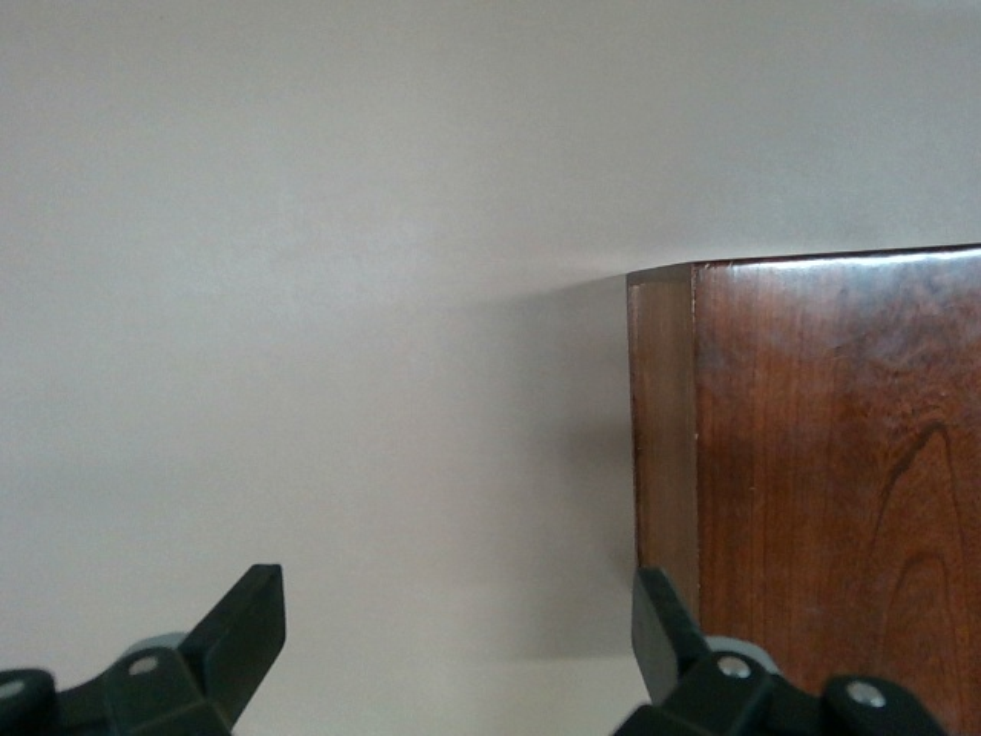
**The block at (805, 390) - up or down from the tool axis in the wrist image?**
up

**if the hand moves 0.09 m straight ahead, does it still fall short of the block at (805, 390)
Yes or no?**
yes

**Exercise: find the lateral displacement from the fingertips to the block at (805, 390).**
right by 0.214 m

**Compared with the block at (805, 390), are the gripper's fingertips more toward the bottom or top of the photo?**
bottom

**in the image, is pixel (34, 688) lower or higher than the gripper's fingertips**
lower

